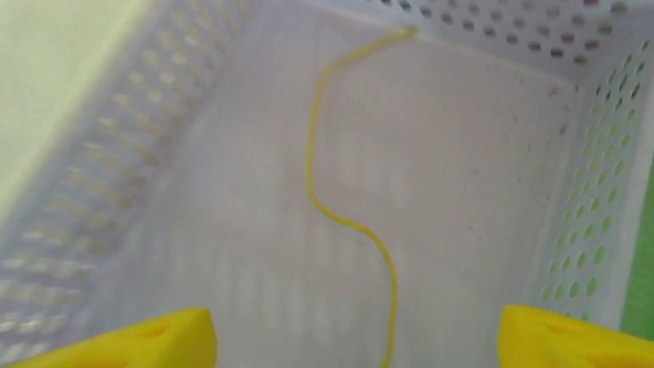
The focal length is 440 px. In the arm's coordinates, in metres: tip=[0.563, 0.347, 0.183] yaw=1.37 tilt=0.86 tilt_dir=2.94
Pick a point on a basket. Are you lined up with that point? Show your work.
Basket: at (597, 198)
Spot straight below the gripper: (356, 344)
Offset right in the image ≈ 0.119 m
Offset up in the image ≈ 0.063 m
Image right, in the arm's axes = (cos(yaw), sin(yaw)) = (cos(1.37), sin(1.37)) = (0.199, 0.980)
Image up, in the arm's axes = (-sin(yaw), cos(yaw)) = (-0.980, 0.199)
Move = offset right × image right + offset up × image up = 0.119 × (0.199, 0.980) + 0.063 × (-0.980, 0.199) = (-0.038, 0.129) m
Target = tip + move = (0.563, 0.347) + (-0.038, 0.129) = (0.525, 0.476) m
Distance to move = √((-0.038)² + 0.129²) = 0.134 m
Lined up (within 0.02 m)? 0.134 ≥ 0.02, so no
